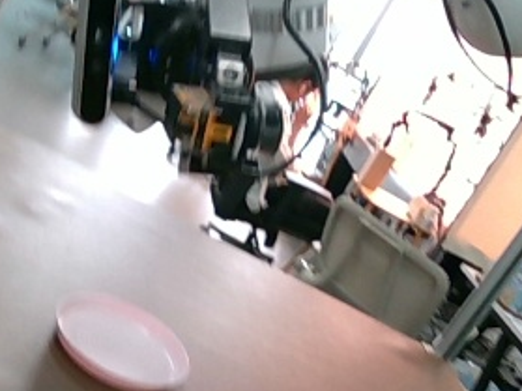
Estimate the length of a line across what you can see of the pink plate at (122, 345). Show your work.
Physical size: about 18.8 cm
Edges: (56, 313), (188, 379)
Size in pixels = sqrt((188 - 56)^2 + (379 - 313)^2) = 148 px
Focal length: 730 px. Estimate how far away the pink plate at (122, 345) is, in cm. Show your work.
Distance = focal length * physical size / size in pixels = 730 * 18.8 / 148 = 92.7 cm
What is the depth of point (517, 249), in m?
1.72
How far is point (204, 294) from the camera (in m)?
1.28
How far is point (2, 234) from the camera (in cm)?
106.7
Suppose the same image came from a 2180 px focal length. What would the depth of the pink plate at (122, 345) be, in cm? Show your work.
Distance = focal length * physical size / size in pixels = 2180 * 18.8 / 148 = 276.9 cm
